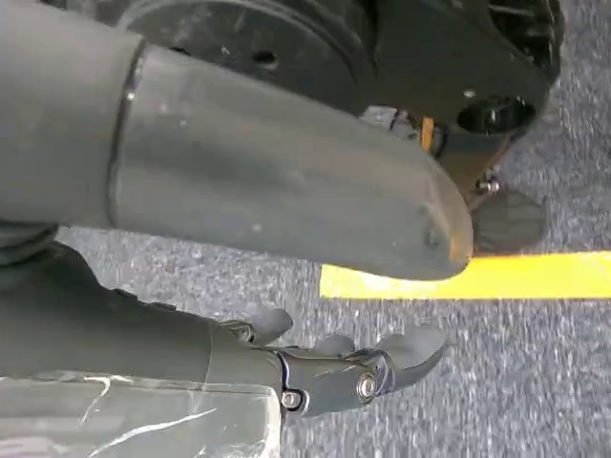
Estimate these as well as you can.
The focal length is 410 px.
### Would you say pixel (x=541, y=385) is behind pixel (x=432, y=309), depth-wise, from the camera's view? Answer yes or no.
No

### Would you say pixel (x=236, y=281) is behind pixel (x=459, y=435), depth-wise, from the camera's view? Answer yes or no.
Yes

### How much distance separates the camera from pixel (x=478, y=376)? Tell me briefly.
0.586 m or so.

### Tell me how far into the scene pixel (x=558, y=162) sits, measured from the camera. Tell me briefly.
About 0.606 m from the camera.

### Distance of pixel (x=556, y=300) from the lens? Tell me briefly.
0.554 m from the camera.

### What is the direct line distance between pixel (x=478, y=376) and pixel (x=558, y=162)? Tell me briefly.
About 0.348 m, straight-line.

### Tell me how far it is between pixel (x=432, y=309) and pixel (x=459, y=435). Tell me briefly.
My estimate is 0.186 m.

